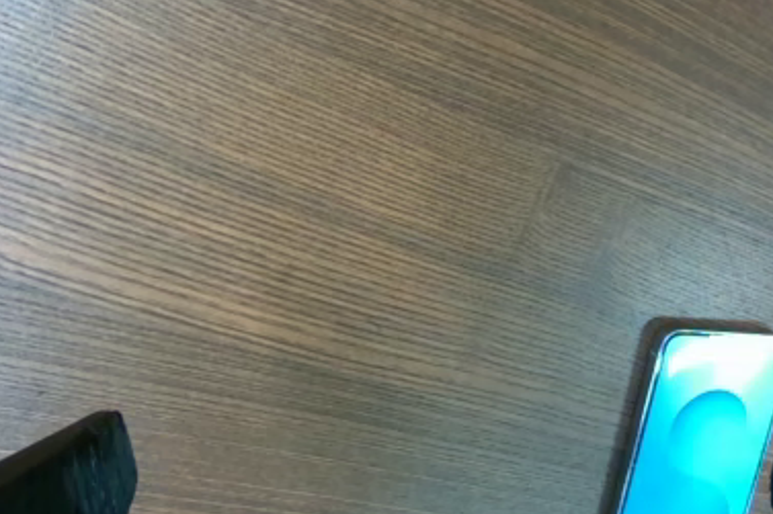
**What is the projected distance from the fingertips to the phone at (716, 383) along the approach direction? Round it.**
The phone at (716, 383) is 16 cm ahead.

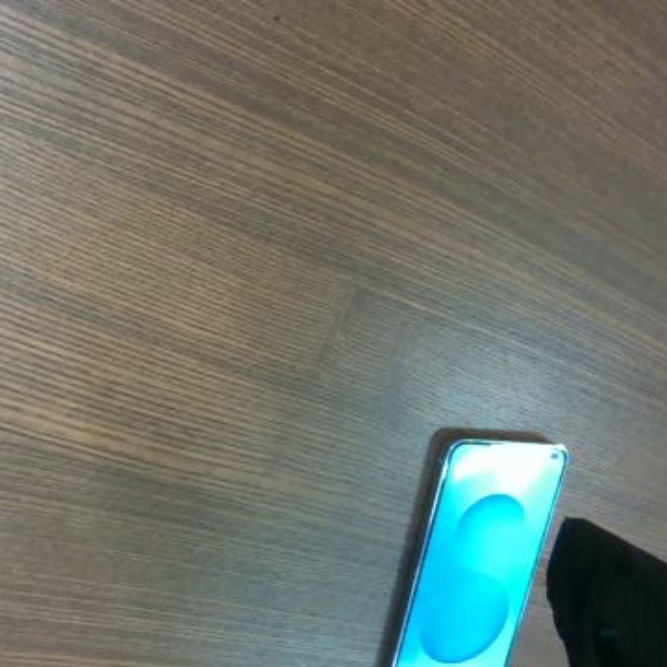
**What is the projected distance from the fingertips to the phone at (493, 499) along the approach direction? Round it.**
The phone at (493, 499) is 15 cm ahead.

